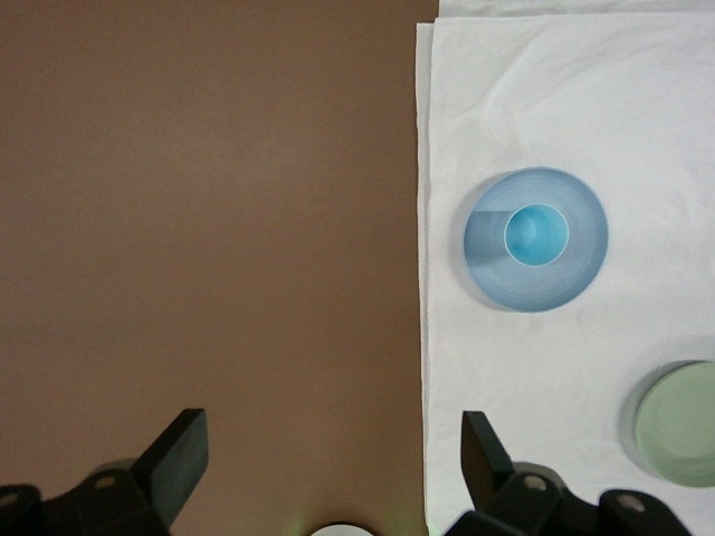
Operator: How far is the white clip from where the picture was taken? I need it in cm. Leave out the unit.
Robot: No white clip visible.
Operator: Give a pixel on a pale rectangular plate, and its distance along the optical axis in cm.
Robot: Not found.
Operator: Distance between the spot at pixel <316, 377> and the plate near <580, 275> please
I need it in cm. Leave out the unit.
Robot: 40.8
Operator: What's the camera depth reading for the cup? I need it in cm. Leave out the unit.
Robot: 59.9
